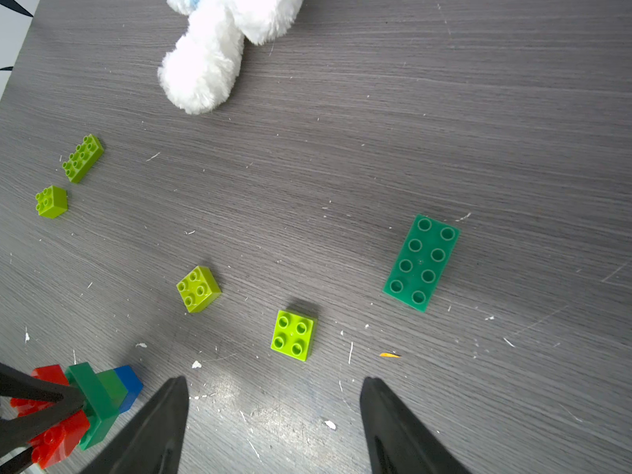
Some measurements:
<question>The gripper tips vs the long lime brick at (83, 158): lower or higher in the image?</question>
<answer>Lower</answer>
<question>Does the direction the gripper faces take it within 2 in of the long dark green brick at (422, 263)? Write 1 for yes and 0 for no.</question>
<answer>0</answer>
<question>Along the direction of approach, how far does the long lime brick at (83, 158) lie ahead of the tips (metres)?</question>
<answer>Roughly 0.328 m</answer>
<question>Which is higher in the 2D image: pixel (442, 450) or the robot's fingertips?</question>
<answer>The robot's fingertips</answer>
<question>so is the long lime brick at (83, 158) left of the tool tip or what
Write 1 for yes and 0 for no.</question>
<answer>1</answer>
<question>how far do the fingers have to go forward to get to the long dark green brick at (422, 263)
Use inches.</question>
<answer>Roughly 4.3 in</answer>
